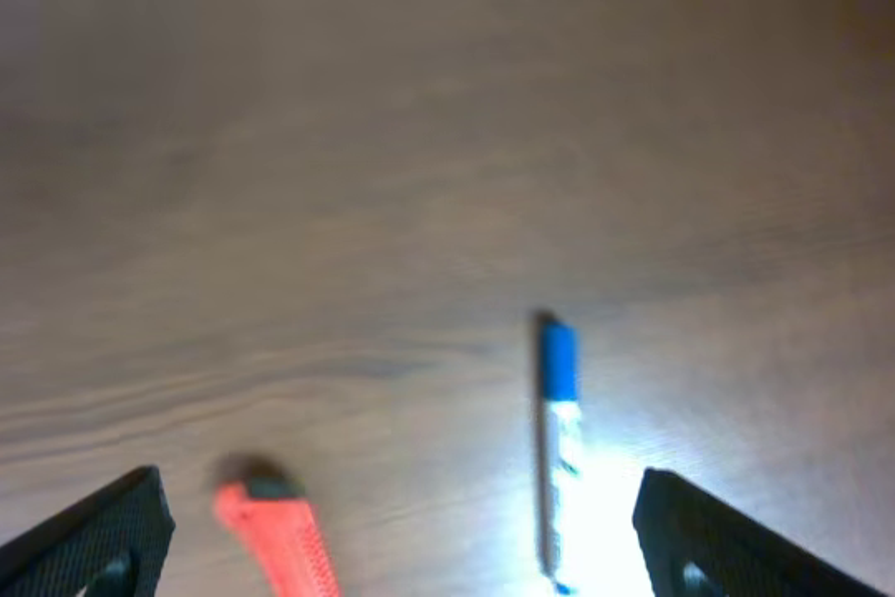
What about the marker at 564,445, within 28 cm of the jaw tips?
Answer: Yes
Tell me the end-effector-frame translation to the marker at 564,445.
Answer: 7.8 cm to the right / 10.9 cm down / 14.3 cm forward
